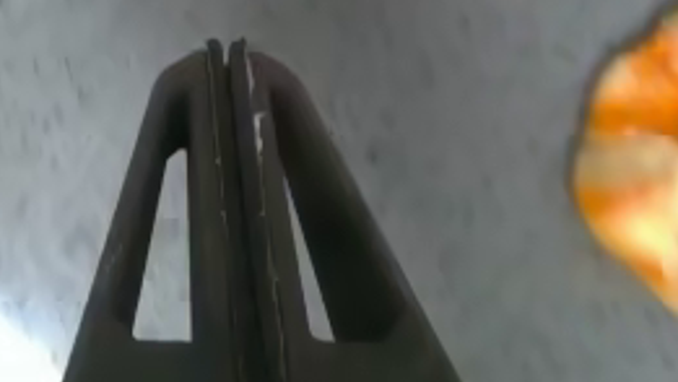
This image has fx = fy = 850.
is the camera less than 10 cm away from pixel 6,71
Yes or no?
no
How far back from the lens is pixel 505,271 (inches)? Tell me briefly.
The estimated depth of pixel 505,271 from the camera is 12.1 in.
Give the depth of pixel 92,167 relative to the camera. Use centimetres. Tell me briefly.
The range from the camera to pixel 92,167 is 26.6 cm.
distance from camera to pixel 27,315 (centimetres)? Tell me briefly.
From where the picture was taken, pixel 27,315 is about 26.5 cm away.
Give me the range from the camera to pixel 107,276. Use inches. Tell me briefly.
In camera coordinates, pixel 107,276 has a depth of 3.4 in.
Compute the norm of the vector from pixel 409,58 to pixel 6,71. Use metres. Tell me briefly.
Between pixel 409,58 and pixel 6,71, the distance is 0.133 m.
